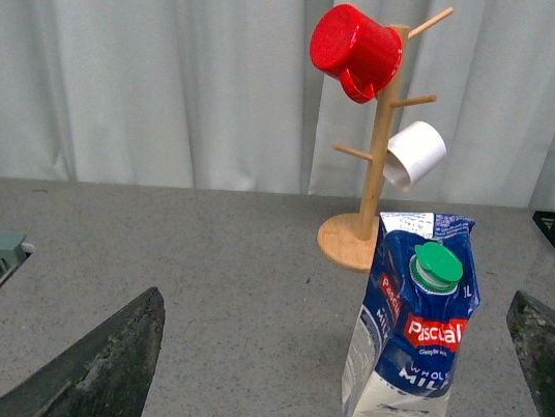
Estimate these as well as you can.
[request] Tell me how far into the scene the point at x=385, y=150 sits, measured from the camera. Round it.
[reply] Its depth is about 51cm.
[request] camera to the point at x=343, y=224 distance pls
Round it.
[reply] Its depth is about 61cm.
[request] What's the distance to the point at x=390, y=316 from the camera position? Round it.
[reply] 28cm from the camera.
[request] between the point at x=226, y=268 and the point at x=497, y=142 which is further from camera
[reply] The point at x=497, y=142 sits farther back.
